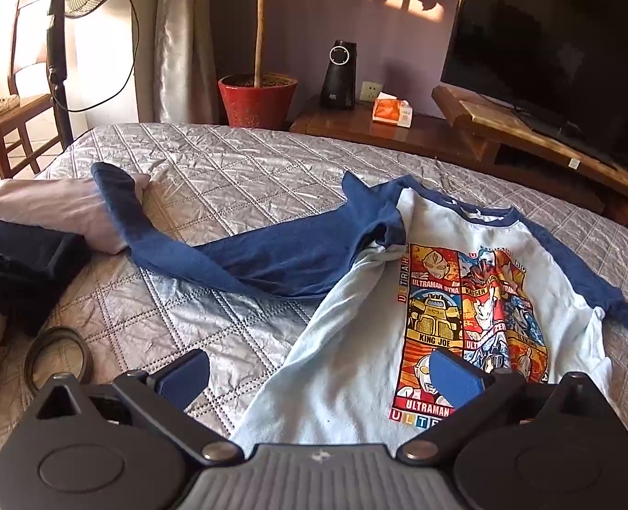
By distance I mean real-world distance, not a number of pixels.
The distance separating the point at (443, 410) and the point at (424, 289) is roughly 4.5 inches.
The z-distance from the camera to the point at (369, 205) is 14.3 inches.
The straight-line distance between the point at (369, 205) and the point at (89, 325) is 11.8 inches.
The point at (424, 289) appears at a camera distance of 11.4 inches.
From the viewpoint of this photo, the point at (254, 26) is 43.1 inches away.
The z-distance from the camera to the point at (443, 410) is 8.1 inches.
The scene depth at the point at (89, 325) is 9.1 inches.
